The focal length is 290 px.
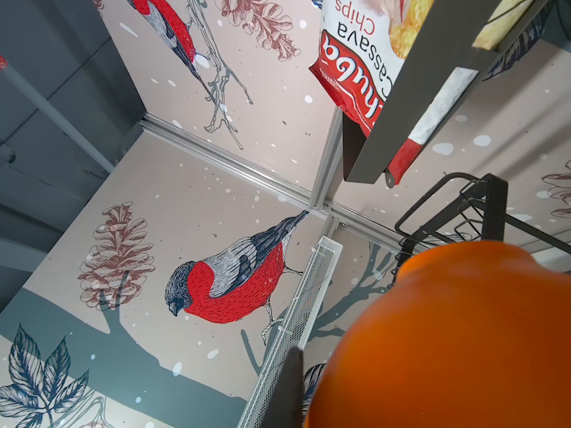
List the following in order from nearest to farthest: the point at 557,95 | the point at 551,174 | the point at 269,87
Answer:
1. the point at 557,95
2. the point at 551,174
3. the point at 269,87

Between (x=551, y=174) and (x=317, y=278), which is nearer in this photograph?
(x=551, y=174)

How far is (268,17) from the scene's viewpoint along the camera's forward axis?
0.419 meters

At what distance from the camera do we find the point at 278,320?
72.2 cm

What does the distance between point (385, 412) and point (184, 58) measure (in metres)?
0.659

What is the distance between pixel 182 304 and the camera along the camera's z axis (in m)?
0.731

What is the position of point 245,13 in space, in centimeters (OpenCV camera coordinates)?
(-5.8, -28.6, 43.3)

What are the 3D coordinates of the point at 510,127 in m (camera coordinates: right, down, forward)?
(0.317, -0.114, 0.364)

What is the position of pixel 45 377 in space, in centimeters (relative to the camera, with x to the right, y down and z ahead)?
(-48.7, 31.2, 68.5)

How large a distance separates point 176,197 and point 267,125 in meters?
0.331

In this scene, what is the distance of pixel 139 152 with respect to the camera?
844 millimetres

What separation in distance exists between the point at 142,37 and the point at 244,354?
666mm

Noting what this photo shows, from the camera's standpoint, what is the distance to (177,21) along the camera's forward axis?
0.516 metres

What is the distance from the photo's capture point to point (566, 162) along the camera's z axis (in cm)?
35.9

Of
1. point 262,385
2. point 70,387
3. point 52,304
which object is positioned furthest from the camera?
point 52,304

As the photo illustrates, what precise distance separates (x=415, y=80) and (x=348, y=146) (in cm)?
18.4

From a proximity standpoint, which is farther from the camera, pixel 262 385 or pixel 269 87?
pixel 262 385

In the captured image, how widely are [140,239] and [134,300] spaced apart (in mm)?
136

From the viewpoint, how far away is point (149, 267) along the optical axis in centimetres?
75.6

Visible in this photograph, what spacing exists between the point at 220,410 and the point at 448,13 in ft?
2.473

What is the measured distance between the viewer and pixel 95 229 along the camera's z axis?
779 mm

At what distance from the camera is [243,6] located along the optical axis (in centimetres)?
42.6

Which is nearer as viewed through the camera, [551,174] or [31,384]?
[551,174]
